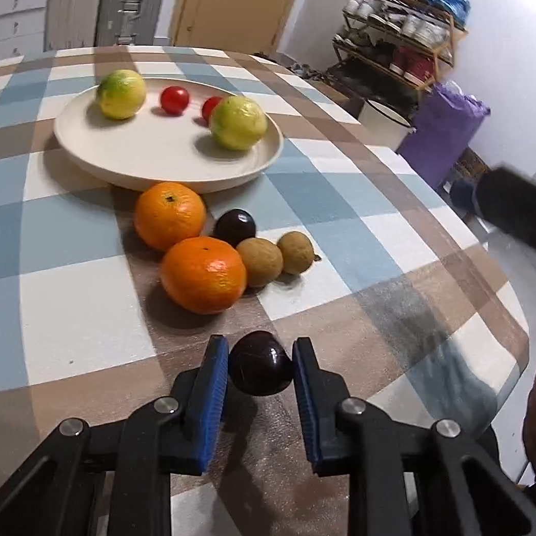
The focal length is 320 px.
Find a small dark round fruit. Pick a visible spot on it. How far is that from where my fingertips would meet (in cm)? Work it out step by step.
Where the fingertips would meet: at (259, 346), depth ≈ 13.1 cm
Small dark round fruit: at (261, 371), depth ≈ 11.6 cm
Forward = object depth − fingertip depth = 11.6 − 13.1 = -1.5 cm
Right of the fingertips ≈ 0.1 cm
Down from the fingertips ≈ 0.6 cm
Straight-line distance = √(forward² + right² + down²) = √((-1.5)² + 0.1² + 0.6²) = 1.6 cm
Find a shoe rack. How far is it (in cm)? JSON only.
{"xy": [402, 40], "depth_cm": 116.1}
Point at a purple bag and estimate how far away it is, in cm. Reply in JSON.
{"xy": [443, 132], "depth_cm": 113.3}
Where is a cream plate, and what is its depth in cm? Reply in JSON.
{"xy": [166, 158], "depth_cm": 23.5}
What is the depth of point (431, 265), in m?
0.26
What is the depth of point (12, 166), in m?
0.18
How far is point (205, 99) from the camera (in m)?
0.31
